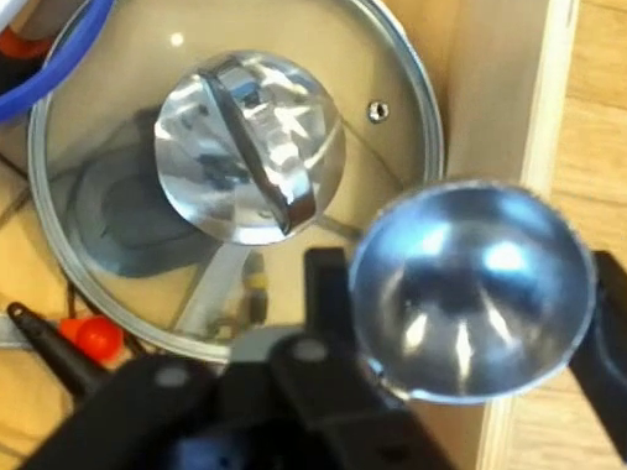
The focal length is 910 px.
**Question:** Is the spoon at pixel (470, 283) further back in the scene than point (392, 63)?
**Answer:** no

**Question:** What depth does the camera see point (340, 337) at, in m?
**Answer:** 0.135 m

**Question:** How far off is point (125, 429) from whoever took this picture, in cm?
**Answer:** 10.7 cm

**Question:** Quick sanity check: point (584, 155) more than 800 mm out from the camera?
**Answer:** yes

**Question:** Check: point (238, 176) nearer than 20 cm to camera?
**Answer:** no

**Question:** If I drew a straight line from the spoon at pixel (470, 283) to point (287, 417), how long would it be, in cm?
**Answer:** 5.2 cm

